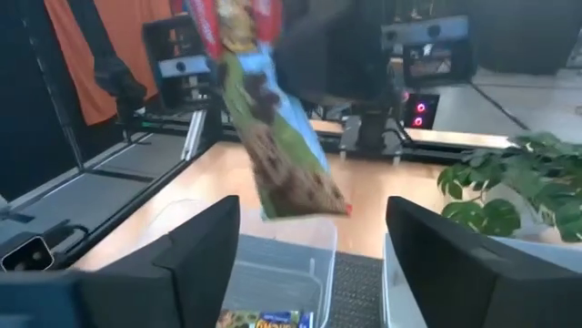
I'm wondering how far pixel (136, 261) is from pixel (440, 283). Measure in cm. ~7.5cm
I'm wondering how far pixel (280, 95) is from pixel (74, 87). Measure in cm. ~242.0cm
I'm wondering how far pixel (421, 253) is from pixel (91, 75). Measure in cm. ~249.5cm
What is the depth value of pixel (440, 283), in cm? About 7.7cm.
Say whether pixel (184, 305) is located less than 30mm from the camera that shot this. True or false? false
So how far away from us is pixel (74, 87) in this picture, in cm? Around 196.8cm.
